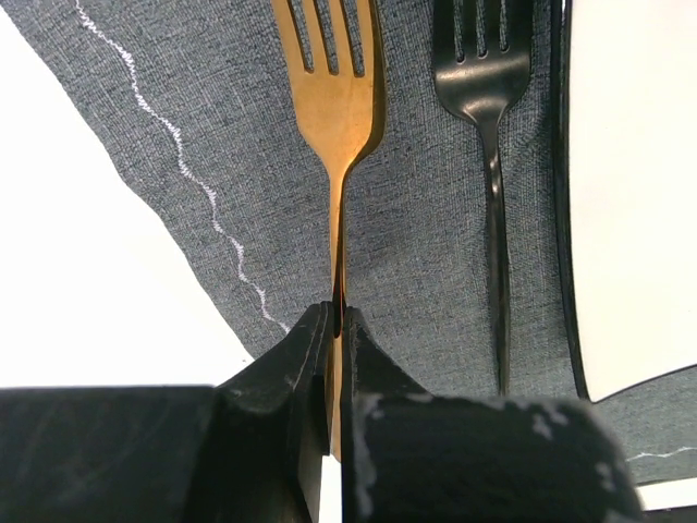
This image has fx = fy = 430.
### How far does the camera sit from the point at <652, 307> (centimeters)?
The range from the camera to the point at <652, 307> is 17.8 centimeters.

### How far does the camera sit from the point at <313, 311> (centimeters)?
The range from the camera to the point at <313, 311> is 13.3 centimeters.

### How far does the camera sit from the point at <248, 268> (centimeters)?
The range from the camera to the point at <248, 268> is 16.3 centimeters.

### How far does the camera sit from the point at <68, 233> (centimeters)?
The range from the camera to the point at <68, 233> is 15.4 centimeters.

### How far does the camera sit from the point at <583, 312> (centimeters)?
The range from the camera to the point at <583, 312> is 17.9 centimeters.

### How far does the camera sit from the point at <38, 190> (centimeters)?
The range from the camera to the point at <38, 190> is 14.3 centimeters.

